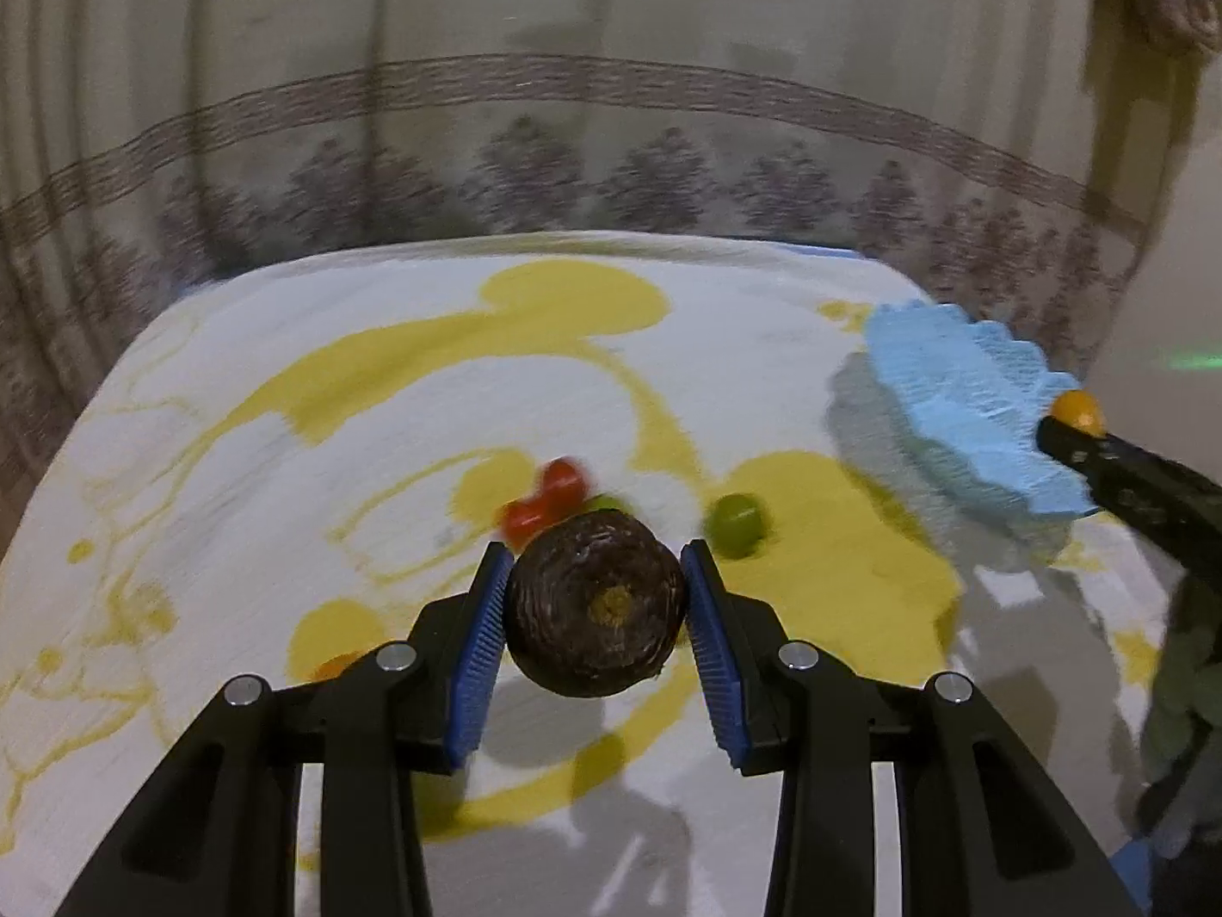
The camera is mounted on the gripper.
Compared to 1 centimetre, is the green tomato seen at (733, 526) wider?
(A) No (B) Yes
(B) Yes
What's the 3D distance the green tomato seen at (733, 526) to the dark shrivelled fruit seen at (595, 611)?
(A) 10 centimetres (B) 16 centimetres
(B) 16 centimetres
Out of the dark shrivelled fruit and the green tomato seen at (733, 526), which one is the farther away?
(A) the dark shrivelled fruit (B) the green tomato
(B) the green tomato
